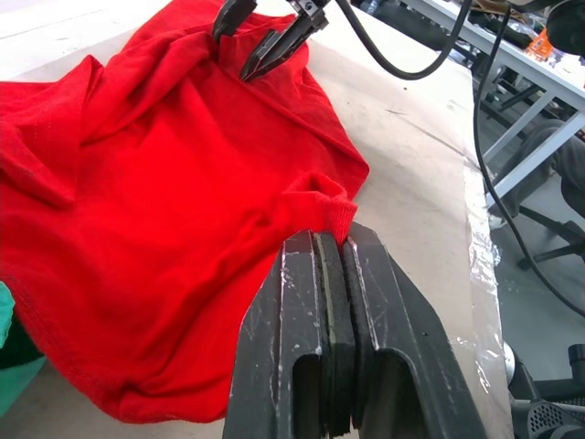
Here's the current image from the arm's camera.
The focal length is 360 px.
<question>The spot at pixel x=221, y=152 farther than the spot at pixel x=181, y=251 by?</question>
<answer>~2.2 inches</answer>
<question>The spot at pixel x=350, y=92 farther than the spot at pixel x=188, y=239 by?</question>
<answer>~8.0 inches</answer>
<question>The spot at pixel x=263, y=140 farther than the spot at pixel x=177, y=258 by?</question>
<answer>~3.5 inches</answer>
<question>Would you say the spot at pixel x=409, y=155 lies more than 20 inches from where the camera is? Reply YES or NO.</question>
<answer>NO</answer>
